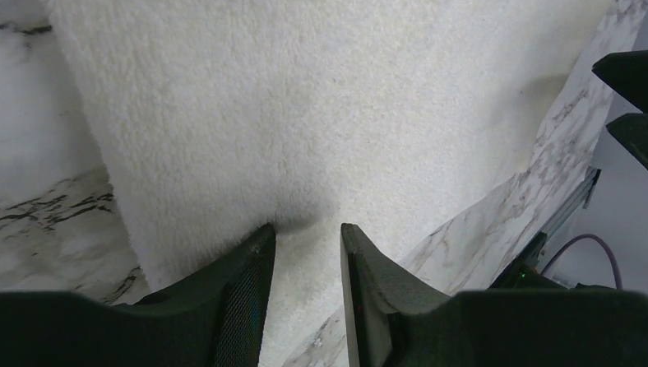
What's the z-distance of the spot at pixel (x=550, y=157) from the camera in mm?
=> 419 mm
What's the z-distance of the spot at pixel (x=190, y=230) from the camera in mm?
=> 114 mm
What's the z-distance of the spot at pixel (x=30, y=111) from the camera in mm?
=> 87 mm
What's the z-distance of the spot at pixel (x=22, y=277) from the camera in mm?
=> 98 mm
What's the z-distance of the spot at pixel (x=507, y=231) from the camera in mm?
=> 416 mm
